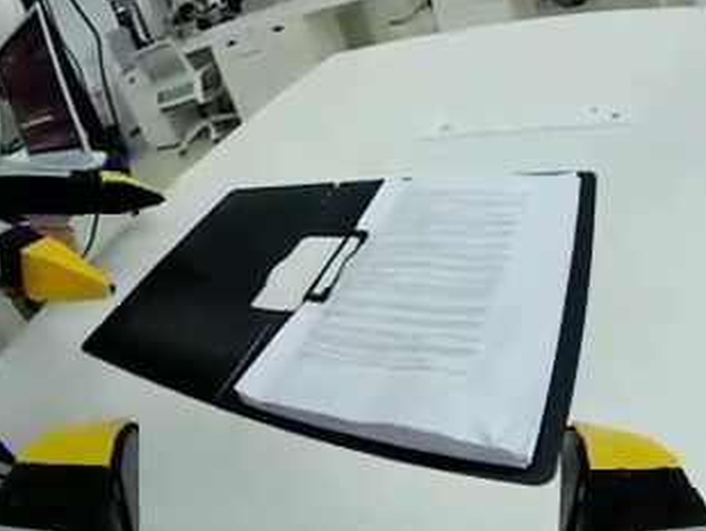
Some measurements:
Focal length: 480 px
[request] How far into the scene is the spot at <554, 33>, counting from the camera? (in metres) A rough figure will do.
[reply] Along the camera's viewing axis, the spot at <554, 33> is 0.83 metres out.
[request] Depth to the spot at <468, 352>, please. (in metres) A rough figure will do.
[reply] The spot at <468, 352> lies at roughly 0.31 metres from the camera.
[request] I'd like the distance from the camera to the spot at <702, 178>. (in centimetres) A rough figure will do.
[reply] The distance between the lens and the spot at <702, 178> is 37 centimetres.
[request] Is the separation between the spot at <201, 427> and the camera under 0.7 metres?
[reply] Yes
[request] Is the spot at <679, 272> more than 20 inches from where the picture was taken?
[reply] No
